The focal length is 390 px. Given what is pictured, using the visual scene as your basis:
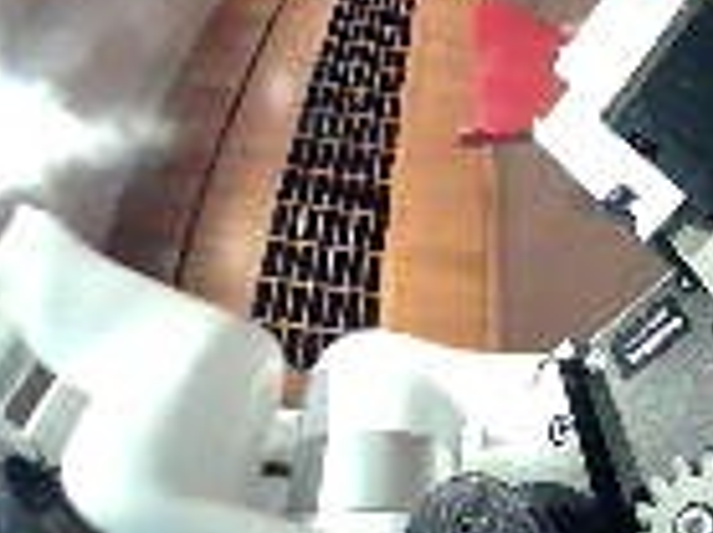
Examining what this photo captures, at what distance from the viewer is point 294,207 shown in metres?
2.511

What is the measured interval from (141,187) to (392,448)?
2.765 metres

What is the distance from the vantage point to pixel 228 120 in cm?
255.4

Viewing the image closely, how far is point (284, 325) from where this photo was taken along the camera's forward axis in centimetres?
239.3

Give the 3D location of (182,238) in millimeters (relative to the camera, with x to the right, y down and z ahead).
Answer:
(-1076, -118, 2442)

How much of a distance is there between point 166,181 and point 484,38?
227.9 cm

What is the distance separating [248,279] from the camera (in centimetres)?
239.8

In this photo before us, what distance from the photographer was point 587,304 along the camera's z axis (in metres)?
1.442

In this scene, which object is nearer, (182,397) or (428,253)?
(182,397)

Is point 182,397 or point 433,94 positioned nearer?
point 182,397

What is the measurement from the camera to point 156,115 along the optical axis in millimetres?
2566

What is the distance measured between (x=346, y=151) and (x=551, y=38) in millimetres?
1817

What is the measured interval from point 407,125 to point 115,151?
1.966 m

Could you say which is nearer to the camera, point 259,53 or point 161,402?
point 161,402

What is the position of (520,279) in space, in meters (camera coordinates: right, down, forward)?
(0.873, 0.107, 2.075)

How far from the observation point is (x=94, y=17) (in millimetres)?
1719

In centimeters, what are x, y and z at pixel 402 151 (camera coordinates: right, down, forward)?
(29.4, -75.0, 253.6)

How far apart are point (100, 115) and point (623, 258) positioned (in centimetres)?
277.7

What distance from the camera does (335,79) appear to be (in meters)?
2.636

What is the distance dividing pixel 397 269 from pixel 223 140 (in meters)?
1.414

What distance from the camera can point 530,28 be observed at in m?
0.859
